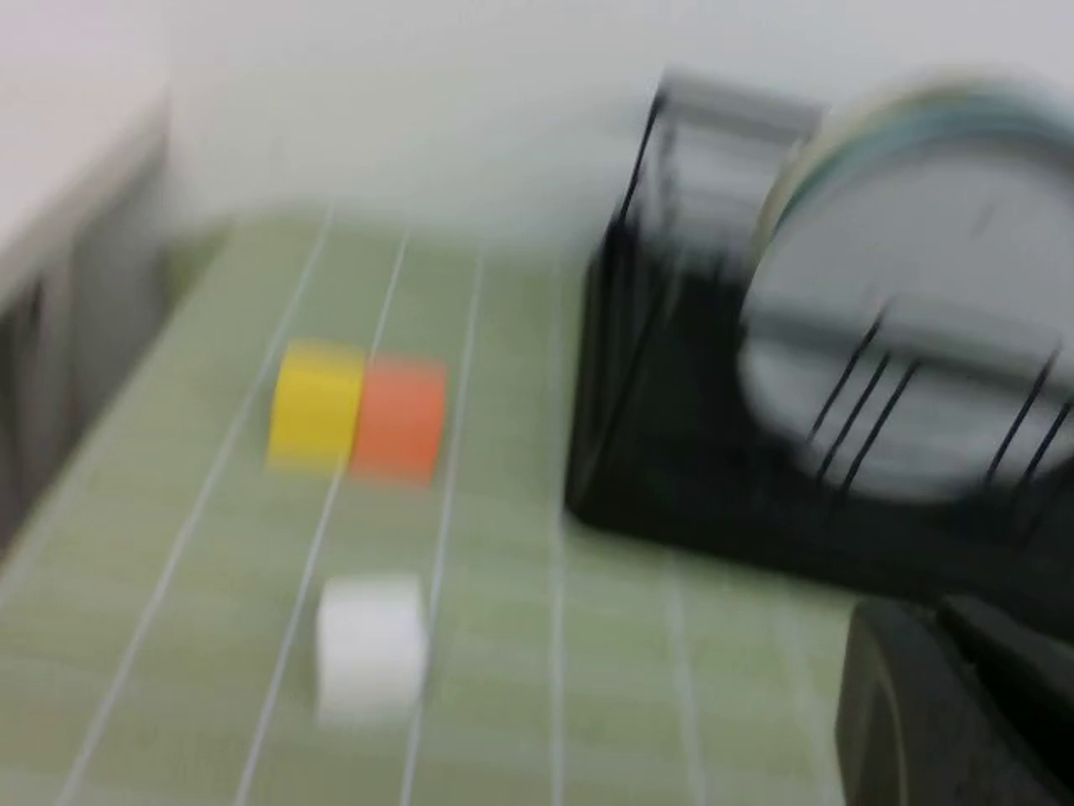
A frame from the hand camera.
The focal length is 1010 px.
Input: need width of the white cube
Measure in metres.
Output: 0.037 meters
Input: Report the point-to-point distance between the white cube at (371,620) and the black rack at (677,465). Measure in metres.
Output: 0.166 meters
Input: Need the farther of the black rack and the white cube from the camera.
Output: The black rack
